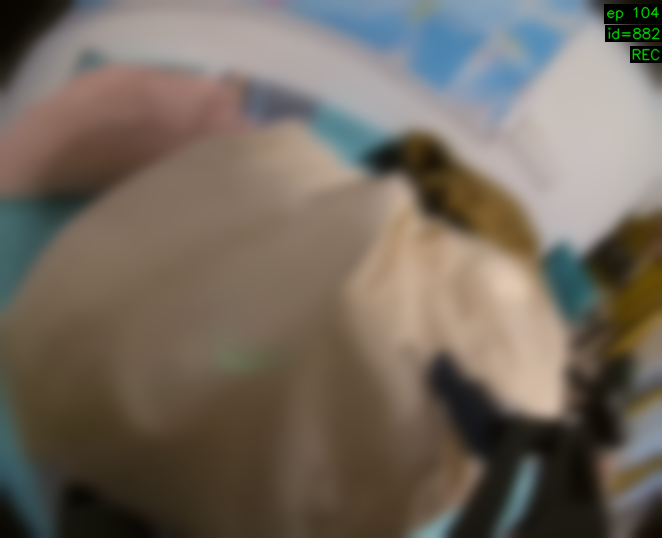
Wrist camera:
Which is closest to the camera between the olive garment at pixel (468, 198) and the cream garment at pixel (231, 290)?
the cream garment
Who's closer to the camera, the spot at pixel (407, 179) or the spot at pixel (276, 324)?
the spot at pixel (276, 324)
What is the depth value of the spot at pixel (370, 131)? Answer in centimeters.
34.7 centimeters
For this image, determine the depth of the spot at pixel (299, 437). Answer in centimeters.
7.6 centimeters
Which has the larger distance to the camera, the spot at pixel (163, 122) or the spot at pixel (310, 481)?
the spot at pixel (163, 122)
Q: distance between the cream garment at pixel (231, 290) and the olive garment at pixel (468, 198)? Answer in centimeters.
32.3 centimeters
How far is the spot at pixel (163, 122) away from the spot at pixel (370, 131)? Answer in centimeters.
30.1 centimeters
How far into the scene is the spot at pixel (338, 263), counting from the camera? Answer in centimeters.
12.0 centimeters
